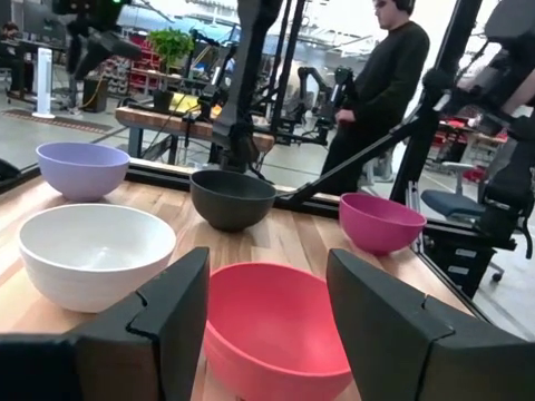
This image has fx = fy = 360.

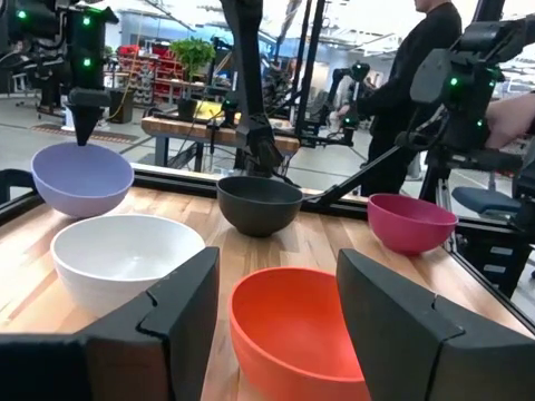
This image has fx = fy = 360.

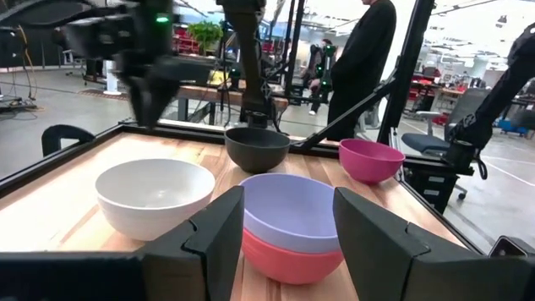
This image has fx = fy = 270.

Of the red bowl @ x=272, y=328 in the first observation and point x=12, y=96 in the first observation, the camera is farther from point x=12, y=96 in the first observation.
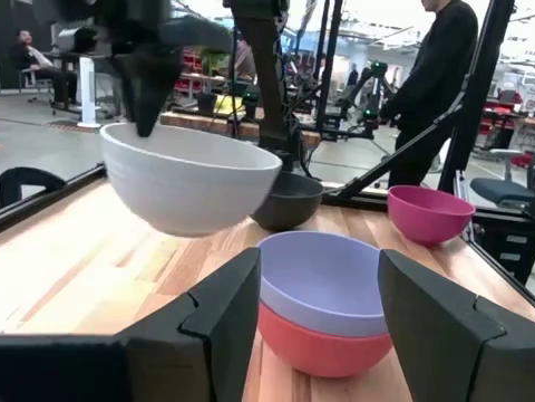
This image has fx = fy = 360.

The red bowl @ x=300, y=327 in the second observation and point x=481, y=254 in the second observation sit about 24.0 inches from each other.
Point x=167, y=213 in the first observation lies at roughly 24.7 inches from the camera.
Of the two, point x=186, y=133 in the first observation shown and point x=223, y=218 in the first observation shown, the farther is point x=186, y=133 in the first observation shown.
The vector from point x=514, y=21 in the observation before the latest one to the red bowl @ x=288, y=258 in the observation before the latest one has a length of 240.4 inches.
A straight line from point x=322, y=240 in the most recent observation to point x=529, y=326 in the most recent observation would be 13.2 inches long.
